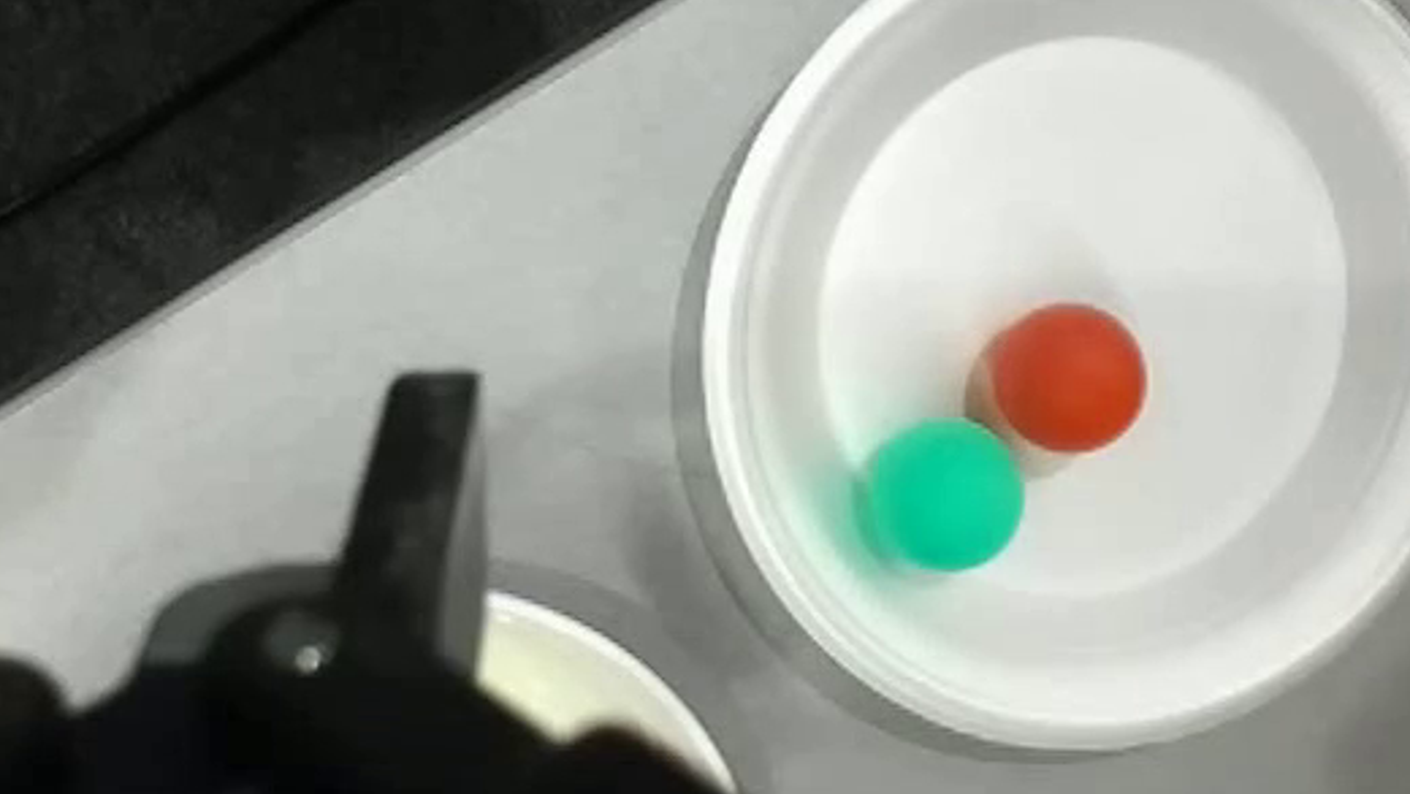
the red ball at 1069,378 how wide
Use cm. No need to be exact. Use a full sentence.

Width-wise, the red ball at 1069,378 comes in at 4cm.

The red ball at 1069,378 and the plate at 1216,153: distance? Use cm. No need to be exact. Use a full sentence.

The vector from the red ball at 1069,378 to the plate has a length of 8cm.

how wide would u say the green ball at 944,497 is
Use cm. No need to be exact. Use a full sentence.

For the green ball at 944,497, the width is 4cm.

